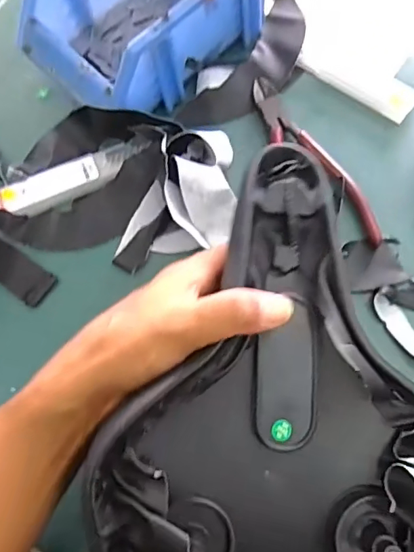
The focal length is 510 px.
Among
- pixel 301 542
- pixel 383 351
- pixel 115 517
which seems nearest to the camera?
pixel 115 517

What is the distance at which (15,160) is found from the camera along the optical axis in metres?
0.40

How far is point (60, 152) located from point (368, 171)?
23.8 cm

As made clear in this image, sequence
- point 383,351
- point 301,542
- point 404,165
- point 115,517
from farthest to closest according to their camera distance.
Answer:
point 404,165 → point 383,351 → point 301,542 → point 115,517

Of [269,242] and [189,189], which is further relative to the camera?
[189,189]

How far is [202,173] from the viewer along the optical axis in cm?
35.4

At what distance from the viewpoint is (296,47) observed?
0.41m

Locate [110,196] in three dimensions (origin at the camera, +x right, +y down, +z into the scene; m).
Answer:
(-0.071, -0.059, 0.385)

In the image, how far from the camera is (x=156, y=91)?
38.9 centimetres

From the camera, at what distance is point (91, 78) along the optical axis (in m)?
0.38

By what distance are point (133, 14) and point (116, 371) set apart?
0.33 metres

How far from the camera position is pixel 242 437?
26.5 centimetres

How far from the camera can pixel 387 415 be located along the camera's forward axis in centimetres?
25.7

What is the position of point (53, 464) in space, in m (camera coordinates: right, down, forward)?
(-0.074, 0.092, 0.255)

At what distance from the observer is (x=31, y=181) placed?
38.8cm

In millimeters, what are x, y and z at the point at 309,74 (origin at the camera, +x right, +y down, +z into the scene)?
(83, -162, 405)

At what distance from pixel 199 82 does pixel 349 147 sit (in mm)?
129

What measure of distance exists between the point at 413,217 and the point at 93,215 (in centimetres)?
23.7

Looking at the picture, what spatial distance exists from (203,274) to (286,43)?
23.5 centimetres

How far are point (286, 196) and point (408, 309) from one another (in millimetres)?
134

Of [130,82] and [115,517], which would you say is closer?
[115,517]

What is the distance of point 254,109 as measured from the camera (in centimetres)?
39.8

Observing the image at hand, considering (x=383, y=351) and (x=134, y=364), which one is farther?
(x=383, y=351)
